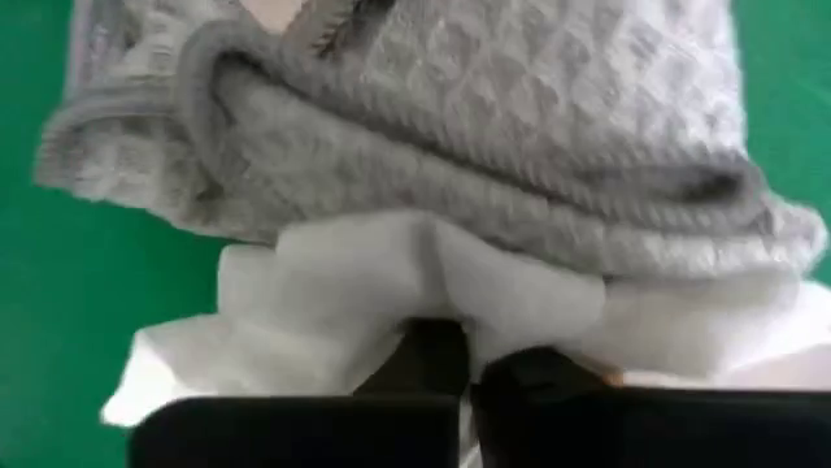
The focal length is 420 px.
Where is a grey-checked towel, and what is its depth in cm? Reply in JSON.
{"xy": [535, 117], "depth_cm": 8.1}
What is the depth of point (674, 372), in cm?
8.3
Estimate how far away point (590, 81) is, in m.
0.08
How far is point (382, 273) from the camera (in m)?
0.08
